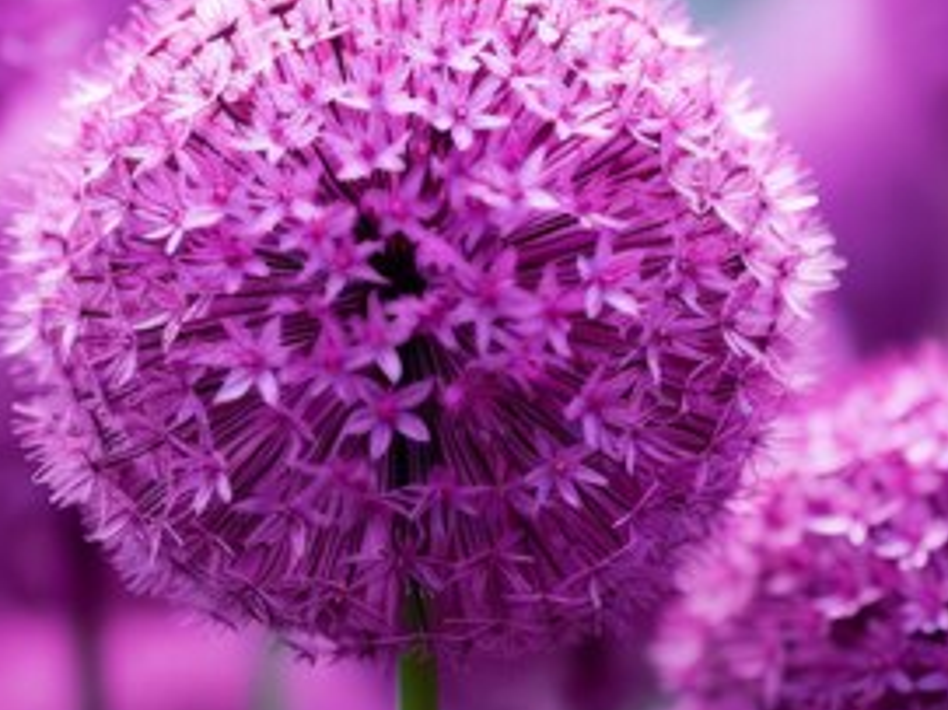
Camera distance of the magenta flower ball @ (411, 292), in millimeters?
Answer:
approximately 511 millimeters
